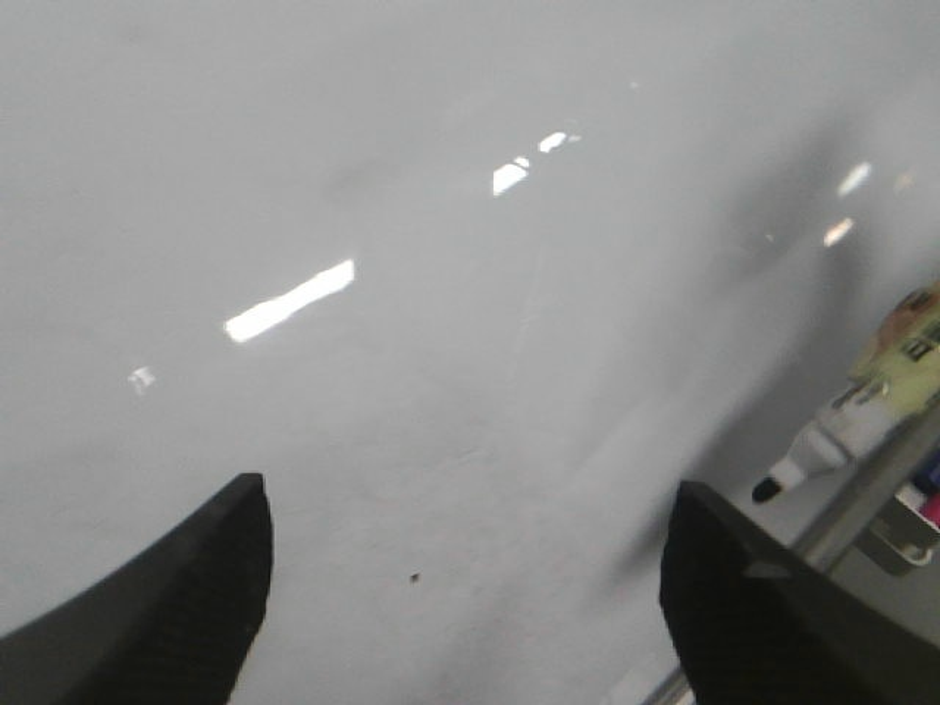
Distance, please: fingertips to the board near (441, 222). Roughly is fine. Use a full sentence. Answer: The board near (441, 222) lies roughly 12 centimetres from the fingertips.
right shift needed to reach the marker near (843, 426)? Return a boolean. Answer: true
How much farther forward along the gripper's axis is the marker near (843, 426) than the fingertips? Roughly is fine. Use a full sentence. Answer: Measured along the approach axis, the fingertips are short of the marker near (843, 426) by 8 centimetres.
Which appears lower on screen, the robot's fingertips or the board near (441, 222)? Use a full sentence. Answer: The robot's fingertips are lower in the photo.
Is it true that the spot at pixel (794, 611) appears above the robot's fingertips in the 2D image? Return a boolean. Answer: False.
